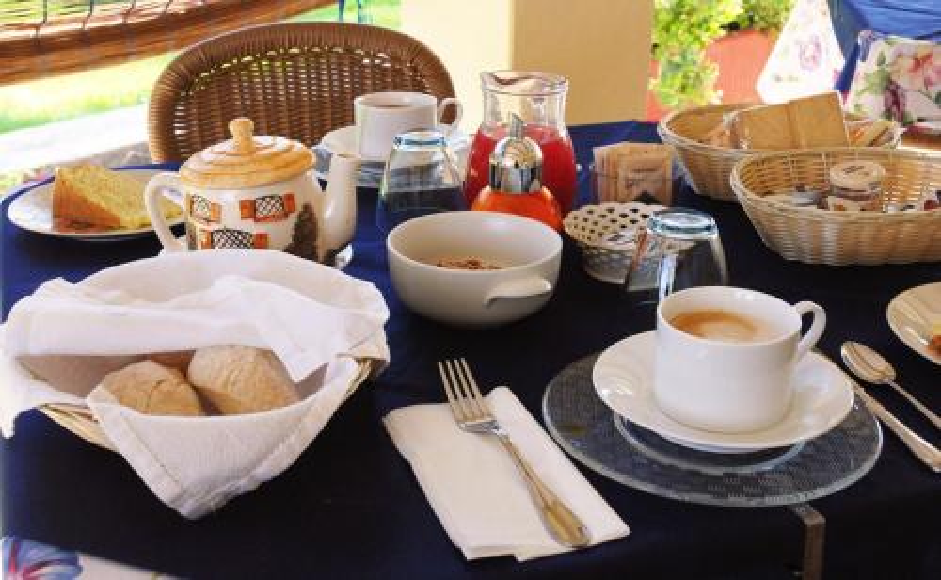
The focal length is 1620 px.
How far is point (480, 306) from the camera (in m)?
1.152
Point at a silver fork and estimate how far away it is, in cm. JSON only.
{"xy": [490, 426], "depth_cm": 104.7}
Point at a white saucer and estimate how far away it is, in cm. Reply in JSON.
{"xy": [642, 409], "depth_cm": 102.7}
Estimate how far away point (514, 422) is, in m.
1.053
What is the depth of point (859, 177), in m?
1.329
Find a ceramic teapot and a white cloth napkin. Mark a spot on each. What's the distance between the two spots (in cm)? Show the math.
Ceramic teapot: pixel (258, 198), depth ≈ 119.4 cm
White cloth napkin: pixel (495, 481), depth ≈ 99.4 cm
Offset across the image ≈ 25.2 cm
Depth offset = 119.4 − 99.4 = 20.0 cm
Straight-line distance = √(offset across the image² + depth offset²) = √(25.2² + 20.0²) = 32.2 cm
